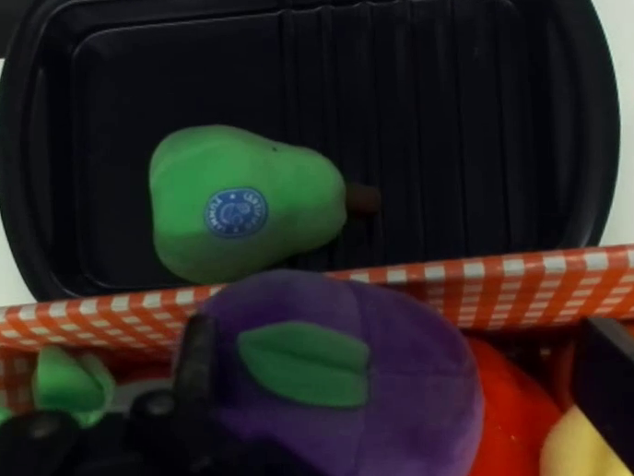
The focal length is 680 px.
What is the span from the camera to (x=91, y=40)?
31.1 centimetres

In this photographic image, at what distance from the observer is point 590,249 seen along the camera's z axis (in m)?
0.191

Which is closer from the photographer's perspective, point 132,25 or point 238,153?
point 238,153

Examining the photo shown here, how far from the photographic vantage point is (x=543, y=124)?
11.47 inches

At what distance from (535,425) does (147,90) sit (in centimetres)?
21.7

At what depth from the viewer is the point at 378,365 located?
0.159 metres

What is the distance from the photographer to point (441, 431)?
0.161 m

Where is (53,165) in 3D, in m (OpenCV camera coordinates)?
(-0.118, -0.032, 0.295)

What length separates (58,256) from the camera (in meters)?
0.289

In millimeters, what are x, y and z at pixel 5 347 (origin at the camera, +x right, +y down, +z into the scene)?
(-112, 39, 235)

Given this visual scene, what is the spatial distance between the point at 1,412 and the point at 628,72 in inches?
11.16

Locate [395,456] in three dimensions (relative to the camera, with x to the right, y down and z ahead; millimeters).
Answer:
(18, 50, 156)

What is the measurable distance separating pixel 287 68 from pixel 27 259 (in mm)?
143

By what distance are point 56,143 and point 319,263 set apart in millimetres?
130

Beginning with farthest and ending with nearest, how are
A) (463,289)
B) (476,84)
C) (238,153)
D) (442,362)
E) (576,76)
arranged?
(476,84) > (576,76) > (238,153) > (463,289) > (442,362)

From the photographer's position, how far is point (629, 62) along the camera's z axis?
0.303 meters

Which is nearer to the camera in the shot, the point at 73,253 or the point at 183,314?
the point at 183,314

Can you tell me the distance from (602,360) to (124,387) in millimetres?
161

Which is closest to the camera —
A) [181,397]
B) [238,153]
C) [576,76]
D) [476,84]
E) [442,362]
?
[181,397]

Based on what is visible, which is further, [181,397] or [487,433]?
[487,433]

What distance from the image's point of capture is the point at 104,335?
226mm

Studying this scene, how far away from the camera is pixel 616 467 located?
191mm

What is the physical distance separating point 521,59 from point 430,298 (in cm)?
14.2
